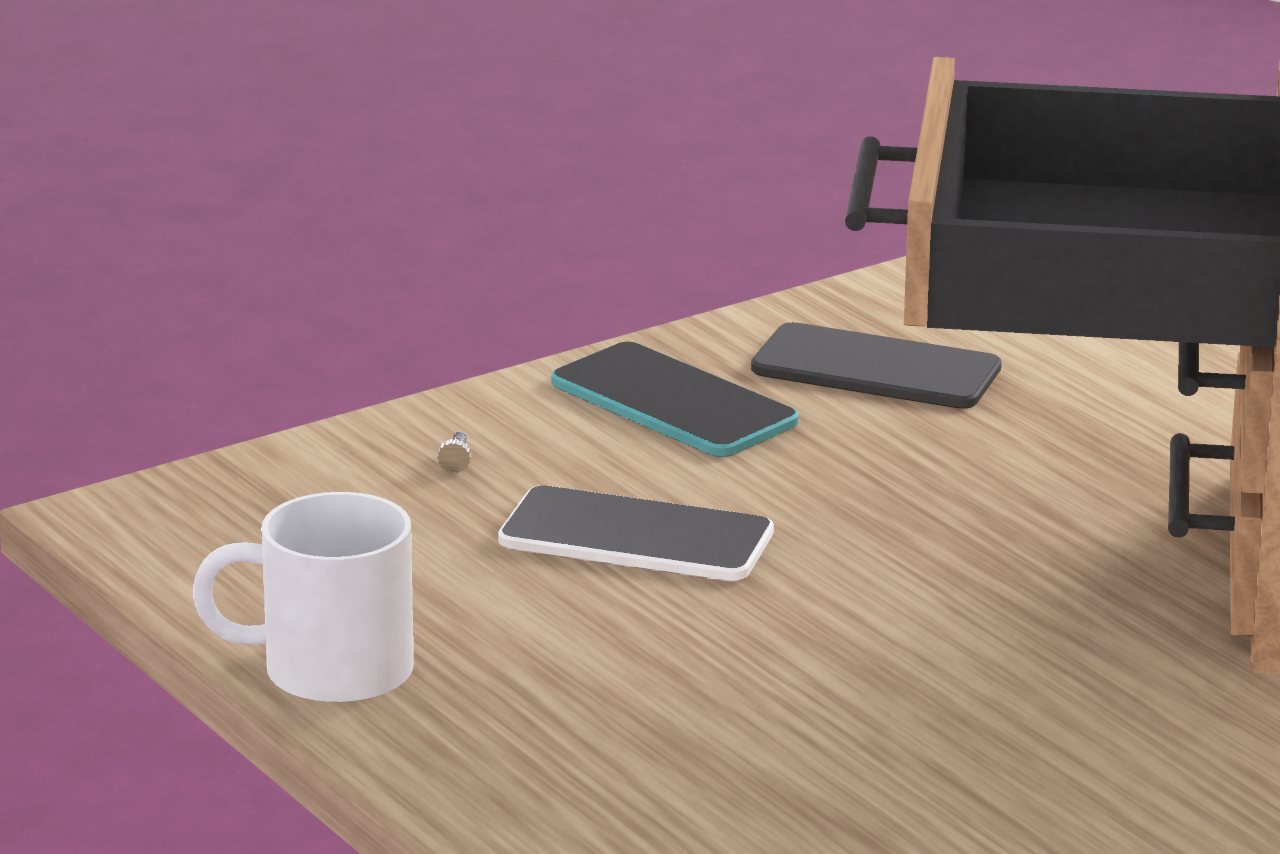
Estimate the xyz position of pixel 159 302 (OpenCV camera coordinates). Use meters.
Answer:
(-0.511, -0.132, 4.471)

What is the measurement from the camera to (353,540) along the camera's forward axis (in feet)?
7.298

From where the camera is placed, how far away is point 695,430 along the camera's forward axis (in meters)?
2.458

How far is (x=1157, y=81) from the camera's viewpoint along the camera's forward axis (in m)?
5.077

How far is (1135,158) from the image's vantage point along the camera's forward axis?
233.1 cm

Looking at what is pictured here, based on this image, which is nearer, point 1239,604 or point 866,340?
point 1239,604

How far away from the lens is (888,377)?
2.525m

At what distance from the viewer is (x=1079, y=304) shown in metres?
2.159

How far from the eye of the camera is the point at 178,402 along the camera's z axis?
424.9 centimetres

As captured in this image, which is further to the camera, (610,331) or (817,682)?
(610,331)

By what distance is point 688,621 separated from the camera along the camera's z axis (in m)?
2.264

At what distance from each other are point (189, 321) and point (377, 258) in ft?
0.830

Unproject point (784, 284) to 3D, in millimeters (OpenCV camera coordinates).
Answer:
(155, -153, 4524)

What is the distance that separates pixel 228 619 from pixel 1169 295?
0.533m

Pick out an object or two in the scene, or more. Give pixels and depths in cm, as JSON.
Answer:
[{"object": "bolt", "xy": [455, 453], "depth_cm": 241.8}, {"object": "mug", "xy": [326, 596], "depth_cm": 215.6}]

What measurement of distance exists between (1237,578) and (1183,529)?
59mm

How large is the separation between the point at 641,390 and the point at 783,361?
0.096 m

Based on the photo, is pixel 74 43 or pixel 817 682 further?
pixel 74 43
